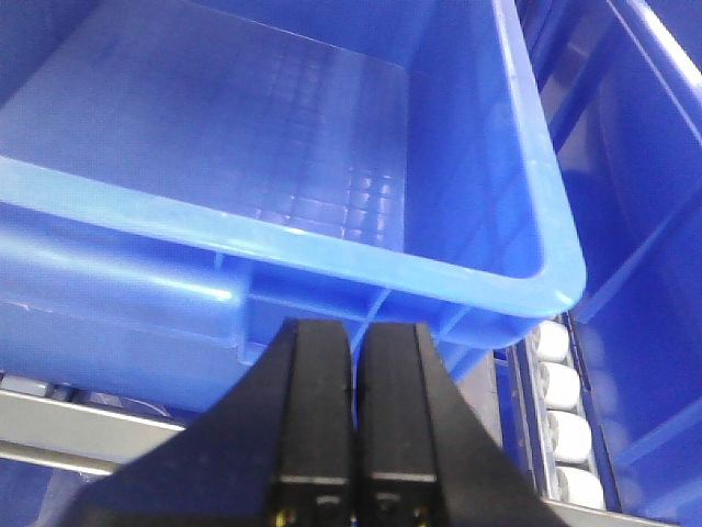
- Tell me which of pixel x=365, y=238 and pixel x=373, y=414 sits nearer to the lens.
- Pixel x=373, y=414
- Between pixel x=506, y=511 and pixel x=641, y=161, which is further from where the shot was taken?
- Pixel x=641, y=161
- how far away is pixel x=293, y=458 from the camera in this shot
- ~79 mm
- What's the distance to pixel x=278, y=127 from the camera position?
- ~462 mm
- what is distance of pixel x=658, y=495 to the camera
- ~298 mm
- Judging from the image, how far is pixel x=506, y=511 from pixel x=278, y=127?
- ~422 mm
